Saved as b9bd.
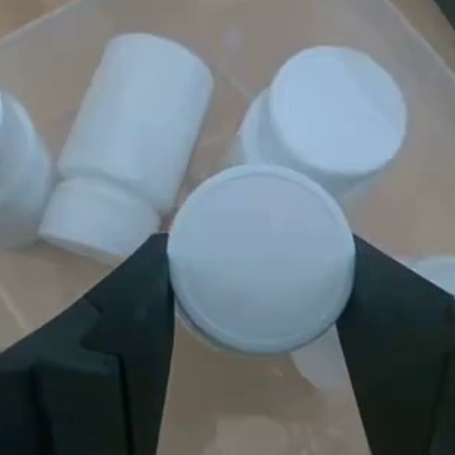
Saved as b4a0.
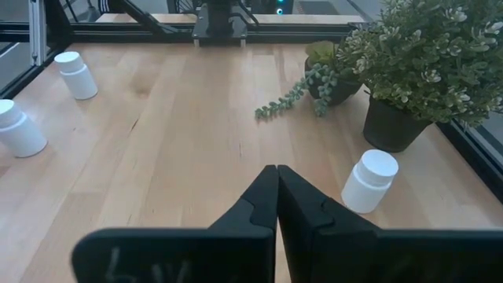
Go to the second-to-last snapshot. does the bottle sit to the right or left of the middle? left
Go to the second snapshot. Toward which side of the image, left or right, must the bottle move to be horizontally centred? left
